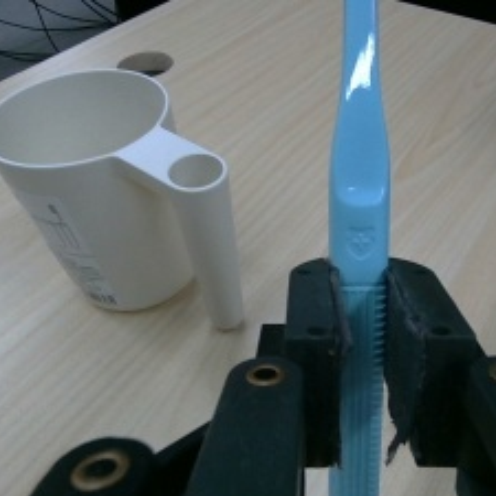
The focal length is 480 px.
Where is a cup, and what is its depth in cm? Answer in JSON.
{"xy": [120, 188], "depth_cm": 19.1}
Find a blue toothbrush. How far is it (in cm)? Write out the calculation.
Location: (360, 166)
Edges: (336, 264), (386, 264)
Size in the image = 386 − 336 = 50 px
True size ≈ 1.0 cm
Distance = focal length × true size / size in the image = 480 × 1.0 / 50 = 9.6 cm
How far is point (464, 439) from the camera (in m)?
0.076
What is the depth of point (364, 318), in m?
0.100
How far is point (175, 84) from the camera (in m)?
0.398
